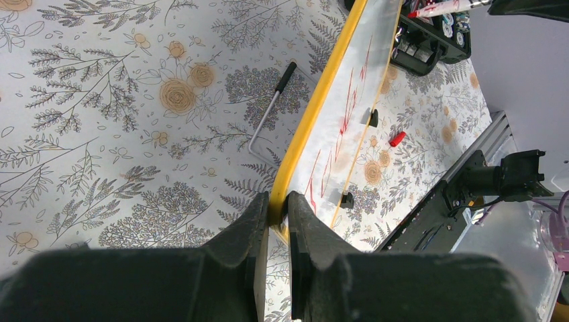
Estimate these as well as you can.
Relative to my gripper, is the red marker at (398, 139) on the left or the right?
Right
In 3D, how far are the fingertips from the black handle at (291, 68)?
0.304 meters
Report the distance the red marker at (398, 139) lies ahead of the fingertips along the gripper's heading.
0.288 meters
